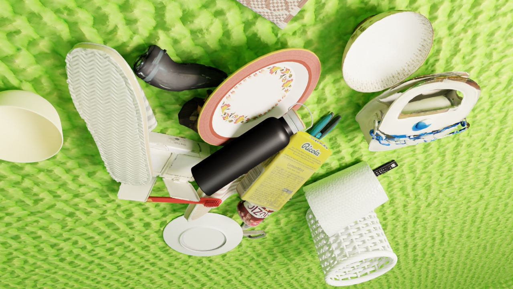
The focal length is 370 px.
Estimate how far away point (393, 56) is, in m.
0.55
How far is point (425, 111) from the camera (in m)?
0.62
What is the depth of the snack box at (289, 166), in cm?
74.1
